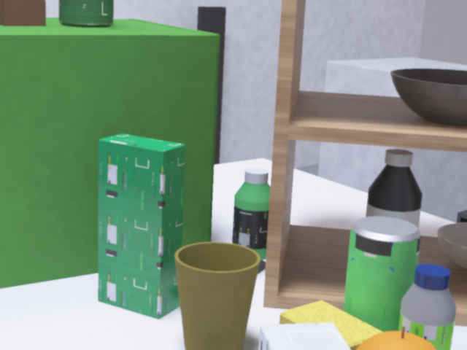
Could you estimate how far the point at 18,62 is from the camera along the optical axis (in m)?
0.804

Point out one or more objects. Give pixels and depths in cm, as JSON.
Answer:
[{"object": "can", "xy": [380, 270], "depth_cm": 71.8}]

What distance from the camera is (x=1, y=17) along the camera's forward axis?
899mm

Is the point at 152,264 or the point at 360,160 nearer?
the point at 152,264

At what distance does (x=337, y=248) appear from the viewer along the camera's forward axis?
3.248 ft

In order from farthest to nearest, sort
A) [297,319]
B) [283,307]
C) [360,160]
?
[360,160]
[283,307]
[297,319]

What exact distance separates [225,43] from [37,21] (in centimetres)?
357.8

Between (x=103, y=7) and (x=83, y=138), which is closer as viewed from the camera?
(x=83, y=138)

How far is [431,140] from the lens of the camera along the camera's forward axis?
0.773 meters

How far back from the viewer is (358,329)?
2.318 feet

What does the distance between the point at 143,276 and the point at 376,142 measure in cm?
27.4

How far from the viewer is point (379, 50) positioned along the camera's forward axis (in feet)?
17.999

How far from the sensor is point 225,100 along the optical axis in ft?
14.883

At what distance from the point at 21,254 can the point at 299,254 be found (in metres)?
0.333

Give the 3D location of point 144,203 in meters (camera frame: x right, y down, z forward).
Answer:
(-0.089, 0.029, 0.776)

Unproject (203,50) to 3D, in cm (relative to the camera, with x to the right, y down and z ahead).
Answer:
(-3.5, -14.6, 90.9)

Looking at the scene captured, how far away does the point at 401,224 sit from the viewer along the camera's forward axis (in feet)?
2.446

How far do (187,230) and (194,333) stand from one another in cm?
25.7
